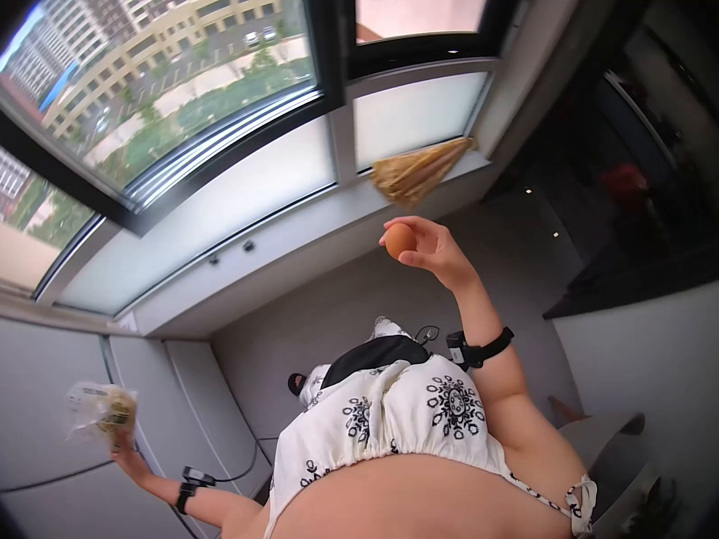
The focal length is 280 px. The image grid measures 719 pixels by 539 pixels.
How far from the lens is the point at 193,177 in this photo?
43.8cm

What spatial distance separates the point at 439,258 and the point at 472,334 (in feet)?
0.451

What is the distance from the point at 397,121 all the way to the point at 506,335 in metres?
0.719

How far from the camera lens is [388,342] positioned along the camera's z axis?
1.846 feet

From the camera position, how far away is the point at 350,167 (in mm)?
923

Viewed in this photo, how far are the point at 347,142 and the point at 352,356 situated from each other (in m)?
0.616

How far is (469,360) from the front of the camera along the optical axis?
41.0 centimetres

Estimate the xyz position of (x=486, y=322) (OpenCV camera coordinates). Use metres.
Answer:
(0.191, 0.078, 0.377)

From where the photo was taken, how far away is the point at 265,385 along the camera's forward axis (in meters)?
1.361

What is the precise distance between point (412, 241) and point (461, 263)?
0.075 metres

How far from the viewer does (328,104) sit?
0.474 m

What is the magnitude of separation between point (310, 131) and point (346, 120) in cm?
10.4

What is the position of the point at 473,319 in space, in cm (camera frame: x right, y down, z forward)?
(17.3, 7.6, 38.9)

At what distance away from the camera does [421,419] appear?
0.752ft

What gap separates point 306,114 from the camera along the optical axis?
18.46 inches

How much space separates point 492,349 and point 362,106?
2.169ft

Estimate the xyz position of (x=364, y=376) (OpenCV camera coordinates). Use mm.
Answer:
(7, 164, 400)

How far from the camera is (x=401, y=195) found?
959mm
